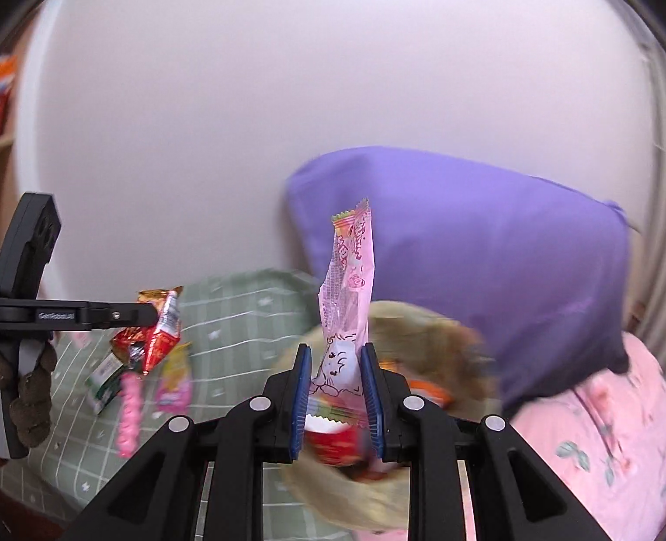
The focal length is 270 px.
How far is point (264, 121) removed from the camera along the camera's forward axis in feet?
1.233

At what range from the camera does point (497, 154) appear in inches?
17.95

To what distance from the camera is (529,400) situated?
0.484 metres

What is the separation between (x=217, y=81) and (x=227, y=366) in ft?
1.493

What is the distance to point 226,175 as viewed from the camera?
405 mm

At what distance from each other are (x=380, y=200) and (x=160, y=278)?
1.417 feet

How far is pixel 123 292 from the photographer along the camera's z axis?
45.5 centimetres

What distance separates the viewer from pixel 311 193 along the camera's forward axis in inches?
15.61

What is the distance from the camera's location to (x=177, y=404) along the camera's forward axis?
12.15 inches

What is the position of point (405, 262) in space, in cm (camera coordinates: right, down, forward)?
(9.9, -1.2, 36.3)

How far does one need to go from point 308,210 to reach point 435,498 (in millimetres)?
393

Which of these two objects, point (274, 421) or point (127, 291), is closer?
point (274, 421)

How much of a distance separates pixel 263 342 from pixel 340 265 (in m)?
0.304

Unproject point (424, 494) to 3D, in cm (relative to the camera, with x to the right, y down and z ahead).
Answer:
(2.0, 4.8, 4.1)

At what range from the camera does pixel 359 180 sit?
0.381m

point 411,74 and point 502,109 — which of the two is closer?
point 411,74

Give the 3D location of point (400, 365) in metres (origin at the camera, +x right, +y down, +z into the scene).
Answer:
(0.089, 0.124, 0.331)

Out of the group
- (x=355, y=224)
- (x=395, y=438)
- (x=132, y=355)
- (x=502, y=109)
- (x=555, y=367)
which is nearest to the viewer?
(x=395, y=438)

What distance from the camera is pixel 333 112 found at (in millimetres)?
386

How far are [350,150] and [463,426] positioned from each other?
399mm

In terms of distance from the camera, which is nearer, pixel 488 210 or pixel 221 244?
pixel 488 210

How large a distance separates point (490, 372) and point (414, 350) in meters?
0.118

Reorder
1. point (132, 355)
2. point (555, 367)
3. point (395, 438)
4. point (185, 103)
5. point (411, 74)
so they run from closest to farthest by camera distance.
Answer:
1. point (395, 438)
2. point (132, 355)
3. point (185, 103)
4. point (411, 74)
5. point (555, 367)
